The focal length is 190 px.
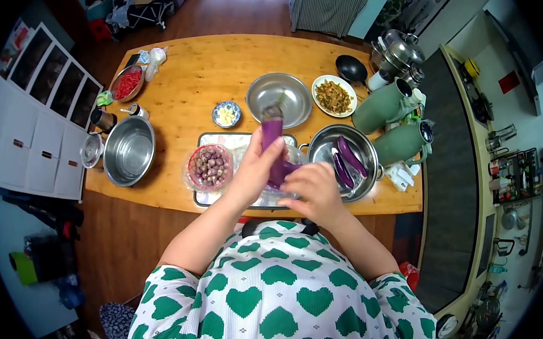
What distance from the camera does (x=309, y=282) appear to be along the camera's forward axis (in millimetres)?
231

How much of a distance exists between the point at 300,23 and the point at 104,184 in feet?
7.635

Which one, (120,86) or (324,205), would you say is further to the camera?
(120,86)

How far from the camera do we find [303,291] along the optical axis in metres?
0.220

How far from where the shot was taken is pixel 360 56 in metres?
0.894

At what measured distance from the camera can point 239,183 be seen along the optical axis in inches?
11.96

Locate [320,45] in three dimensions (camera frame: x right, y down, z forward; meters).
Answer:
(0.277, -0.696, 0.876)

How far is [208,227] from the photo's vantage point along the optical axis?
1.005 feet

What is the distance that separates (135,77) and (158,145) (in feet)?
1.397

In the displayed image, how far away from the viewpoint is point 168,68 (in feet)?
2.630

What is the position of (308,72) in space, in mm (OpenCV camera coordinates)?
(177, -467, 823)

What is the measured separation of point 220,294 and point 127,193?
0.719m

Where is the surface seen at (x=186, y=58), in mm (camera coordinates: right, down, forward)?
(-453, -588, 814)

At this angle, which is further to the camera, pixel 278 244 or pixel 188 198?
pixel 188 198

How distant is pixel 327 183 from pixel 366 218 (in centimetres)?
143.1

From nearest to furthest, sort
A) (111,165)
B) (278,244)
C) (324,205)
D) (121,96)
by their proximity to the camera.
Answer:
(324,205), (278,244), (111,165), (121,96)

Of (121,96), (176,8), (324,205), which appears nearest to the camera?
(324,205)

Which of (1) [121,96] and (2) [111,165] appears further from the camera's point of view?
(1) [121,96]

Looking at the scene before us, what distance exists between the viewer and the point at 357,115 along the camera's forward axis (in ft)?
2.529

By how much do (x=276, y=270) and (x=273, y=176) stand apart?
173 mm

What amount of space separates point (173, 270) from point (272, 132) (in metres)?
0.300

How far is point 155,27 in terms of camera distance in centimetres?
167.1

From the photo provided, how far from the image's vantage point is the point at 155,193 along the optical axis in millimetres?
686
